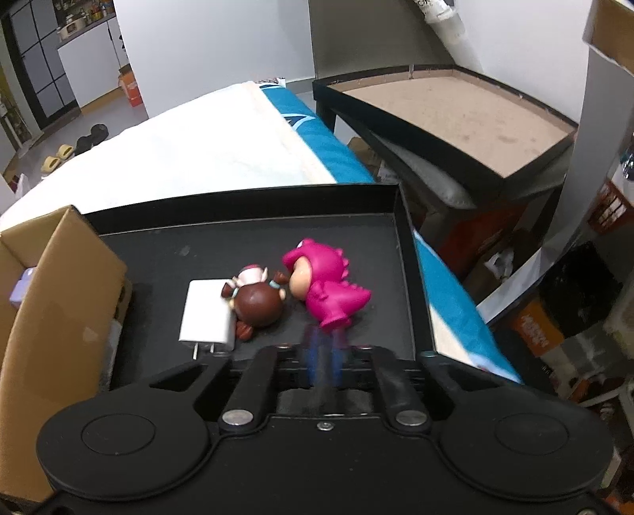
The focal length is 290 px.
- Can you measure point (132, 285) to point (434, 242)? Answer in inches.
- roughly 13.0 inches
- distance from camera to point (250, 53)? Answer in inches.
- roughly 42.7 inches
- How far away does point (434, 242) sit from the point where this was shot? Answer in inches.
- roughly 13.6 inches
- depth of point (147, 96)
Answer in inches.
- roughly 40.0 inches
